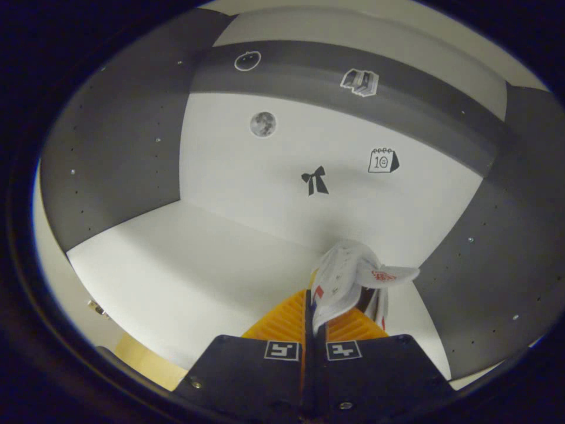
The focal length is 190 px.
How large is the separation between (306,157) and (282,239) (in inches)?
6.51

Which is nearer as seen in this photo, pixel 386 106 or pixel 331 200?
pixel 386 106

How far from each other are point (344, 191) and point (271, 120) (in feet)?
0.494

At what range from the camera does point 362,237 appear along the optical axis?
0.276 m

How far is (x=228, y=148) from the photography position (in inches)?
10.55

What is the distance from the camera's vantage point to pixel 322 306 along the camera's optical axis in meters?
0.102

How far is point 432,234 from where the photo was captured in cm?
22.8

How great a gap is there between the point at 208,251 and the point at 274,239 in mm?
119

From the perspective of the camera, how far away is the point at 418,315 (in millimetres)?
181

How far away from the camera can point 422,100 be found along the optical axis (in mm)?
143

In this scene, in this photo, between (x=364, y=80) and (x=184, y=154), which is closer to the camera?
(x=364, y=80)

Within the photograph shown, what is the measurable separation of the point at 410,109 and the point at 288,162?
183 millimetres

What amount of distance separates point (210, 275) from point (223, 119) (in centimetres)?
24.5

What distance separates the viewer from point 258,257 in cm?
26.3

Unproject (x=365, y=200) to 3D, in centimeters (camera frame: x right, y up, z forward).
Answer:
(11.4, 1.9, 24.3)

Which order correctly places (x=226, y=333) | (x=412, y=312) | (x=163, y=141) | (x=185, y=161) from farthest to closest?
(x=185, y=161)
(x=163, y=141)
(x=412, y=312)
(x=226, y=333)

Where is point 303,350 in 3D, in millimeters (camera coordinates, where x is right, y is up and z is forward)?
(7, -75, 67)

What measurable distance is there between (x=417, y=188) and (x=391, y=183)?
0.040 metres

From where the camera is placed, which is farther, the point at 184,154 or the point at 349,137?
the point at 184,154

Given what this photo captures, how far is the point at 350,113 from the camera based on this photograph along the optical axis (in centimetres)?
19.0

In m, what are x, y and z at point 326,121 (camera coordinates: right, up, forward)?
(0.051, 0.129, 0.205)

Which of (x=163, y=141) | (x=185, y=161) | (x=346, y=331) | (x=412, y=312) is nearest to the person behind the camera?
(x=346, y=331)

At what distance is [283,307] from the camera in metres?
0.114
